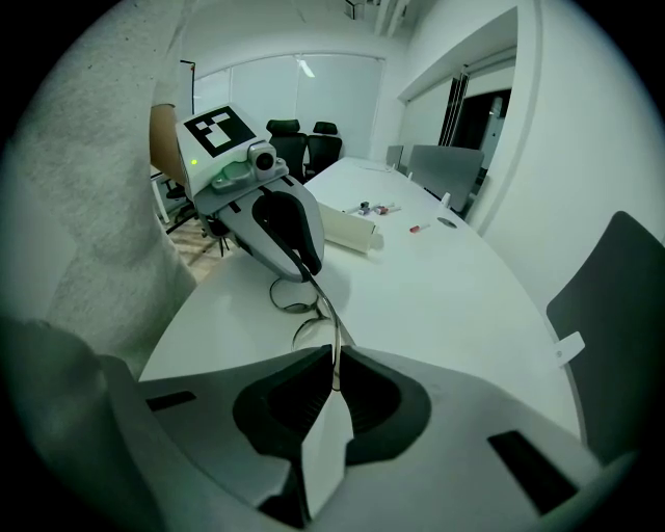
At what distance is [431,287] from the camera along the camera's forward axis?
209mm

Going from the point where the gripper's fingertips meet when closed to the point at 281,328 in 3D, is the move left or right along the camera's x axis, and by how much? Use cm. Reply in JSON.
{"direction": "left", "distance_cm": 4.7}

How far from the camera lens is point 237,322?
0.14 meters

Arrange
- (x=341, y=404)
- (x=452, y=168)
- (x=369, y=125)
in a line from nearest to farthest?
(x=341, y=404) < (x=452, y=168) < (x=369, y=125)

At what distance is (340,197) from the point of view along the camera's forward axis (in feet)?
1.48

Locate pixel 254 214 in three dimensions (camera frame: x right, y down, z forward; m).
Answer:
(-0.078, -0.052, 0.137)

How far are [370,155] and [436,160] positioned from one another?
193.7cm

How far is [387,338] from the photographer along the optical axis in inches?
5.84

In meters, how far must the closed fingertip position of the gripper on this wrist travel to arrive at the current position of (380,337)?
0.07

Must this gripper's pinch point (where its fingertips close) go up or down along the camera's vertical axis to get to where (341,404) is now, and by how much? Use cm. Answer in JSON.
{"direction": "down", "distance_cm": 5.5}

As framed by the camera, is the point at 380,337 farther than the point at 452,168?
No

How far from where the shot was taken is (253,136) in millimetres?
118

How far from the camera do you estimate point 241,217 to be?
0.13 metres

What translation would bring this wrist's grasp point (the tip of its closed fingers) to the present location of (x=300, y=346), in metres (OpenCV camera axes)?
(-0.025, 0.019, 0.028)

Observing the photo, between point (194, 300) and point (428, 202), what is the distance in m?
0.78

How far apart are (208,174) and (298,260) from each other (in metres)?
0.12

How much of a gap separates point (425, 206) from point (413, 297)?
19.20 inches

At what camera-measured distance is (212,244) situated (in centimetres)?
144.8

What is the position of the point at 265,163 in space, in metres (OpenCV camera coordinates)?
(-0.070, -0.105, 0.132)

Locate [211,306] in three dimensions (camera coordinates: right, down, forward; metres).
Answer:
(-0.141, 0.042, 0.149)

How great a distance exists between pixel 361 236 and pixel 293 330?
15.6 cm

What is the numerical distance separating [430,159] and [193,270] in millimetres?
2008

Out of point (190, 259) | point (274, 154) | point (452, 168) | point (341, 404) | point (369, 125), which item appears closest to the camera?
point (341, 404)

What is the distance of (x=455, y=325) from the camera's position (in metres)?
0.16

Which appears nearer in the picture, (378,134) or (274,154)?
(274,154)

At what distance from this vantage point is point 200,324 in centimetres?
13.1

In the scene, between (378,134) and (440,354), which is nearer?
(440,354)
